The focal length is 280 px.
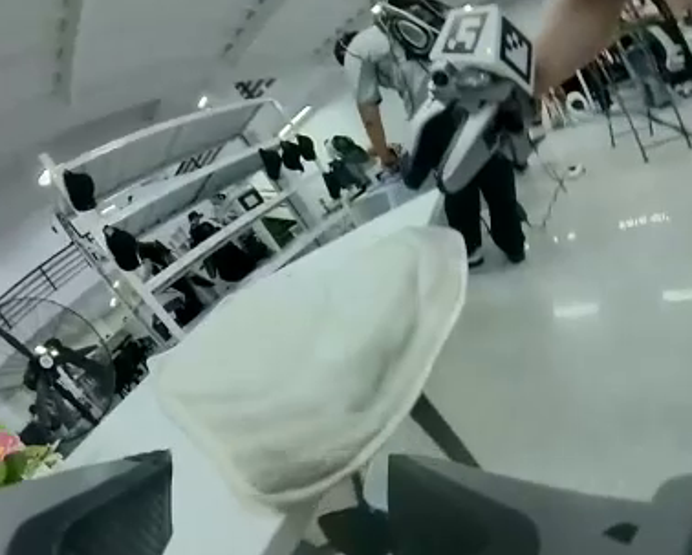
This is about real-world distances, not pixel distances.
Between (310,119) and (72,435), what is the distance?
6717 millimetres

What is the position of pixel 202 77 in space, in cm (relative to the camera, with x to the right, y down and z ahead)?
(-143.4, -228.0, 252.3)

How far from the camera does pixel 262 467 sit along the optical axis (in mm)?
120

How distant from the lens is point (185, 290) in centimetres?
271.3

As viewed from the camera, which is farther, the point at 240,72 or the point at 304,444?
the point at 240,72

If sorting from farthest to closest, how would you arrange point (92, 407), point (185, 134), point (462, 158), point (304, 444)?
point (185, 134), point (92, 407), point (462, 158), point (304, 444)

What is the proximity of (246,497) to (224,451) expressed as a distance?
0.049 metres

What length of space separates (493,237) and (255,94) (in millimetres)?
5480

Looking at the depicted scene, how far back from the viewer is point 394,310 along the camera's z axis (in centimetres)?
20.6

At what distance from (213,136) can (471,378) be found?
2655 mm

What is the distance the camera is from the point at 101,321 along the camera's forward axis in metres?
4.858

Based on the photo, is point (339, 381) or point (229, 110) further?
point (229, 110)

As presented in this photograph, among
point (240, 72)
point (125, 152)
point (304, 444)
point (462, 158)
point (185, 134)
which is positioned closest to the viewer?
point (304, 444)

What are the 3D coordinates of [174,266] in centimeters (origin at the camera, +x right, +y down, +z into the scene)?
(-94.8, -9.0, 136.9)

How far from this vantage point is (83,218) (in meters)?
1.032

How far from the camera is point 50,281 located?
4251 millimetres

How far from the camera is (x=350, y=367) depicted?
170 millimetres

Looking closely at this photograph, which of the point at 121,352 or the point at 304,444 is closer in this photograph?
the point at 304,444

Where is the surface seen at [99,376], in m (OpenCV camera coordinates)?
(-1.267, 0.481, 1.013)

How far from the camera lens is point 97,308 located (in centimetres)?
488.2

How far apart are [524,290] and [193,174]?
78.20 inches

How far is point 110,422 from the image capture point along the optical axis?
38.9 centimetres

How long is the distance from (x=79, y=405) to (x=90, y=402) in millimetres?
61
